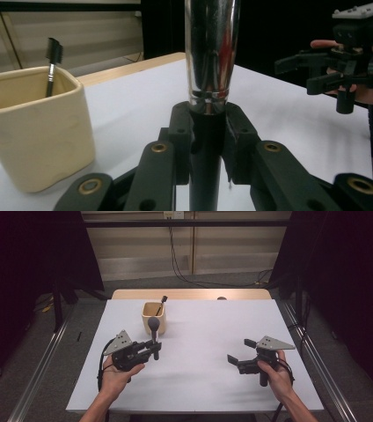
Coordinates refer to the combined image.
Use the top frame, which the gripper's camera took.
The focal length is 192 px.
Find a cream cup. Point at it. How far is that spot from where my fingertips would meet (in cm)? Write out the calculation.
Where the fingertips would meet: at (203, 118), depth ~ 11.4 cm
Cream cup: at (42, 128), depth ~ 17.3 cm
Ahead = object depth - fingertip depth = 17.3 - 11.4 = 5.9 cm
Right of the fingertips ~ -14.2 cm
Down from the fingertips ~ 1.3 cm
Distance = sqrt(ahead**2 + right**2 + down**2) = sqrt(5.9**2 + (-14.2)**2 + 1.3**2) = 15.4 cm
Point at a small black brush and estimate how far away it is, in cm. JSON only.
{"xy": [53, 62], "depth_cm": 22.0}
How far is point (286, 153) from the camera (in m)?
0.066
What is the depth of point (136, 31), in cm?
175.5
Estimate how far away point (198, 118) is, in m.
0.086
